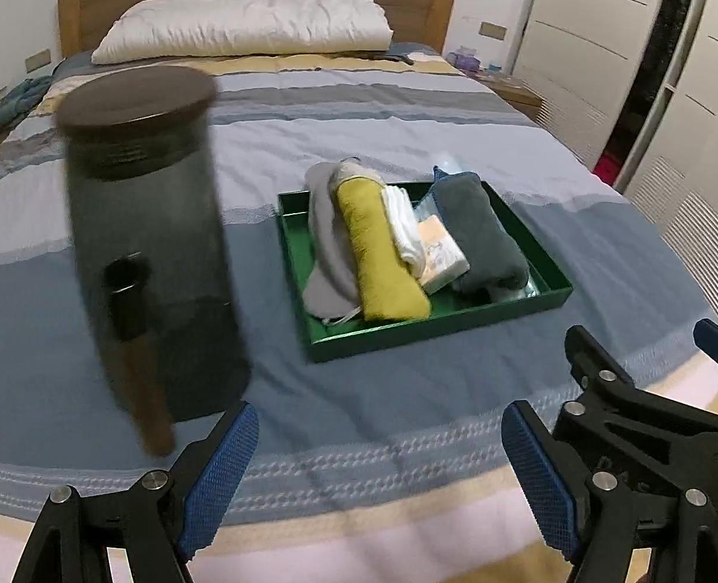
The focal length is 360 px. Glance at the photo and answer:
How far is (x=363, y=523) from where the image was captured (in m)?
0.190

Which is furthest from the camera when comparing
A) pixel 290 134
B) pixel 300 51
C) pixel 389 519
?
pixel 300 51

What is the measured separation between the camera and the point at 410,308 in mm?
298

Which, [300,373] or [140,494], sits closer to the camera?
[140,494]

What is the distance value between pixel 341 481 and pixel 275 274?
209 mm

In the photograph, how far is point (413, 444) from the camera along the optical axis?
0.743 ft

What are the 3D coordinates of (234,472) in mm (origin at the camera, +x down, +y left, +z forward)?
(52, 37, 92)

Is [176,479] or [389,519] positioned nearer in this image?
[176,479]

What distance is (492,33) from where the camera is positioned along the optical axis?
162.9cm

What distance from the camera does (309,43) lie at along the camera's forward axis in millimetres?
976

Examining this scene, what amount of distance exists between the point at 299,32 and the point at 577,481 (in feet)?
4.164

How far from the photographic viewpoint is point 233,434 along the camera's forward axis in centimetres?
9.4

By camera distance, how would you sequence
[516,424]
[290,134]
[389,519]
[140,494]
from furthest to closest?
1. [290,134]
2. [389,519]
3. [516,424]
4. [140,494]

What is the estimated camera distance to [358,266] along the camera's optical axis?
1.096ft

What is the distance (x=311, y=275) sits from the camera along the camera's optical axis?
1.129 ft

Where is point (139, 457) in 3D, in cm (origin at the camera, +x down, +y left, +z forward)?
(11.0, 15.4, 20.1)

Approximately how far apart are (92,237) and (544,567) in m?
0.329

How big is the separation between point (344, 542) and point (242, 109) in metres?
0.723

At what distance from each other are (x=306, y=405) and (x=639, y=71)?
4.961 feet

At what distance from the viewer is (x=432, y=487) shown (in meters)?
0.208

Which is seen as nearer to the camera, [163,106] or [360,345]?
[163,106]

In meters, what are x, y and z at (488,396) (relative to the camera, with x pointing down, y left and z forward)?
(0.080, -0.099, 0.259)

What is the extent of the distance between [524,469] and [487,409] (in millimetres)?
176
